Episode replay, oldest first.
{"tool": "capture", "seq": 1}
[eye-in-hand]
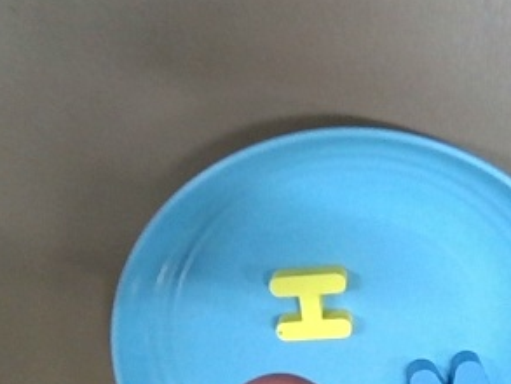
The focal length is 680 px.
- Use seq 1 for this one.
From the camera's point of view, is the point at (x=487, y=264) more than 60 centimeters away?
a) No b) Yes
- a
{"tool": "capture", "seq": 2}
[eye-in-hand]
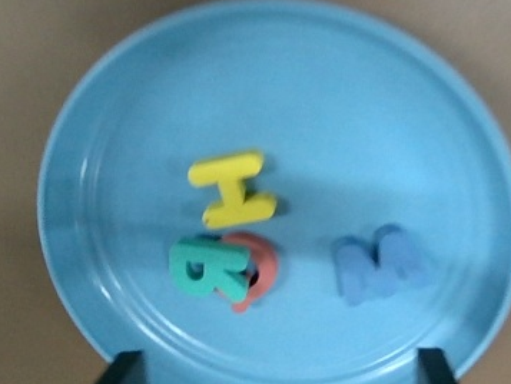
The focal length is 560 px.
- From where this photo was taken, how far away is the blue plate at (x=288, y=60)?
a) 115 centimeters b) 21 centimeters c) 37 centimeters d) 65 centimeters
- b
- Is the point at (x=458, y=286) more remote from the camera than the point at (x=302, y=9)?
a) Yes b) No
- a
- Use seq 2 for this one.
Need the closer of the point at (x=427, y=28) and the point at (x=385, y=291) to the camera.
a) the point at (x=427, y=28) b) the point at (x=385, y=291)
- a
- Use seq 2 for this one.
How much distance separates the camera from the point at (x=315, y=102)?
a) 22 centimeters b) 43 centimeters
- a
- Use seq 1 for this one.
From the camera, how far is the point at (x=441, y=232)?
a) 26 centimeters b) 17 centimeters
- a
